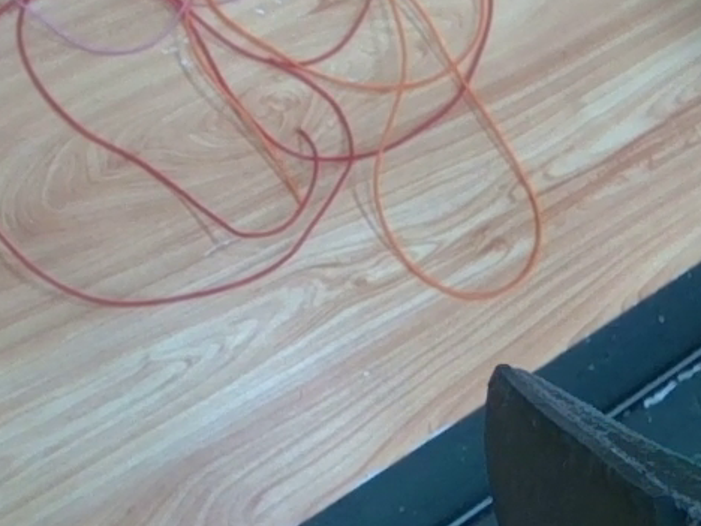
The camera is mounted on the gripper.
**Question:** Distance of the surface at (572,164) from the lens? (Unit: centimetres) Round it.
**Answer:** 50 centimetres

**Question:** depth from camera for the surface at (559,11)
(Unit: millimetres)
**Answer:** 529 millimetres

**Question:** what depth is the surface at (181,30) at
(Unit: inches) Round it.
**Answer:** 18 inches

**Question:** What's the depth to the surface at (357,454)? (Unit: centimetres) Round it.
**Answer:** 42 centimetres

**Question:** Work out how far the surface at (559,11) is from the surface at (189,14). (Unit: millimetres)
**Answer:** 200 millimetres

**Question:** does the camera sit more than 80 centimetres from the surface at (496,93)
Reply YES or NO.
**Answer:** NO

